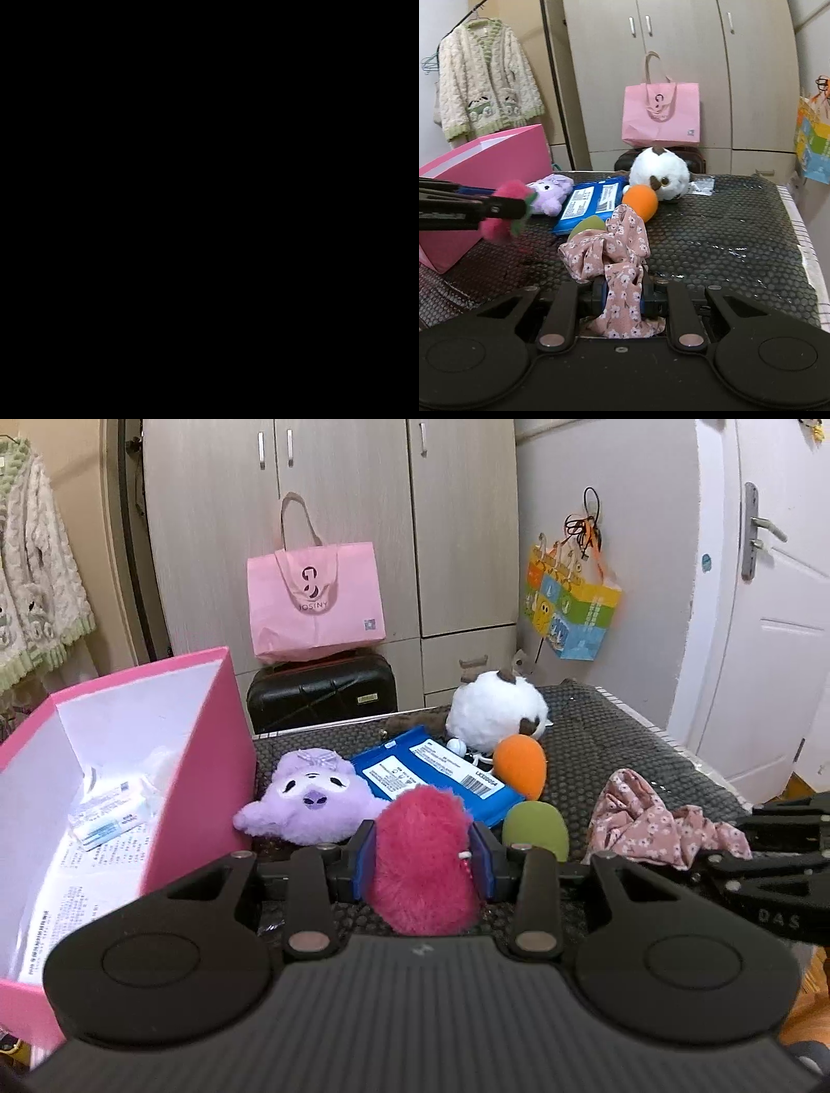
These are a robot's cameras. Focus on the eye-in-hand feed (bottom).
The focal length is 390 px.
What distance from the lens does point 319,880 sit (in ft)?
0.279

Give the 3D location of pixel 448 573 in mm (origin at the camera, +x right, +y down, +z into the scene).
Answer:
(81, -483, 1067)

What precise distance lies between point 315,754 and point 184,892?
0.735ft

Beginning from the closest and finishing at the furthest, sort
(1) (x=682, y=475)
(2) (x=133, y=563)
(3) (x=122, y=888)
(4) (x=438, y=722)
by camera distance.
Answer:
1. (3) (x=122, y=888)
2. (4) (x=438, y=722)
3. (1) (x=682, y=475)
4. (2) (x=133, y=563)

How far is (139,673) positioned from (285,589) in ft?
2.094

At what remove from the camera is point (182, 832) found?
0.434 feet

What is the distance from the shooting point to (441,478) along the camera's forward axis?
2.993ft

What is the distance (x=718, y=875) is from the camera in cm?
12.9

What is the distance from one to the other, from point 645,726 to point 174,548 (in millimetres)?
1058

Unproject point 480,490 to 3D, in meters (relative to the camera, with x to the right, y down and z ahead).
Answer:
(0.175, -0.732, 0.967)

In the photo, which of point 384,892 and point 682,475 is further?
point 682,475

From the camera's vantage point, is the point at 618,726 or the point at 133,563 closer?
the point at 618,726

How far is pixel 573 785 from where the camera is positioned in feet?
0.966

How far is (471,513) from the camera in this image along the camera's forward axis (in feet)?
3.266

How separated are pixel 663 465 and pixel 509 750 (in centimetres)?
73.5

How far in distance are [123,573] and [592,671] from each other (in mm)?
1373

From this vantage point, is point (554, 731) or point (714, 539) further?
point (714, 539)

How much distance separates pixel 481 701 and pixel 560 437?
38.66 inches

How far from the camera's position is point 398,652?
44.57 inches

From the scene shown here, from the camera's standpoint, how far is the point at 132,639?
0.899 m

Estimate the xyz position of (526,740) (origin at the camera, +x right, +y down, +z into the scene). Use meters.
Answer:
(0.079, 0.001, 0.286)

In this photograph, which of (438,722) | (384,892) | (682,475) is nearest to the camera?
(384,892)

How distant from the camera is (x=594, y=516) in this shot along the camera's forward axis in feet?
2.512
